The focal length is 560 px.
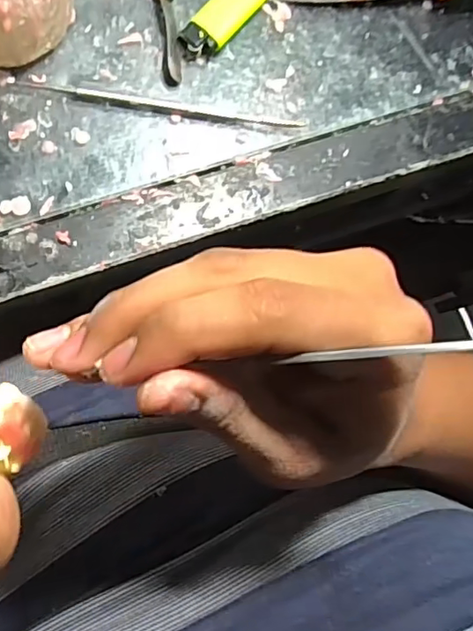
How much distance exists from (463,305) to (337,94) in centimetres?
63.5

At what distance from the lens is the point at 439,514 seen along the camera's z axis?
0.27m

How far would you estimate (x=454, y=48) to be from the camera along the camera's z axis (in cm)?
36.1

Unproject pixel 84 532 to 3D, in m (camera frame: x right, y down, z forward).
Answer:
(-0.077, 0.109, 0.262)

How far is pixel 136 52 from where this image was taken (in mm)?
311

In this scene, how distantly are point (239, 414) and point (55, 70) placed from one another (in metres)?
0.23

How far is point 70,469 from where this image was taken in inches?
11.17

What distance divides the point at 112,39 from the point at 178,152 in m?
0.07

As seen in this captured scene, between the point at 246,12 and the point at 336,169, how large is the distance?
100 millimetres

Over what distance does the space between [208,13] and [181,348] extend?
241mm

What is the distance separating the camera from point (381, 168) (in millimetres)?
341

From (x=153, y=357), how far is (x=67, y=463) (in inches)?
6.65

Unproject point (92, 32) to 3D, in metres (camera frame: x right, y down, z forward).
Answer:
(-0.082, -0.154, 0.306)

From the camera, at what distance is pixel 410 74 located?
13.84 inches

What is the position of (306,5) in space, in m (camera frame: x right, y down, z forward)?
(0.033, -0.173, 0.340)

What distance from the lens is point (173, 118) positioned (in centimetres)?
31.0

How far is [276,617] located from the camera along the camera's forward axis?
0.22 metres

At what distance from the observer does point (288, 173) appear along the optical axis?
326 mm
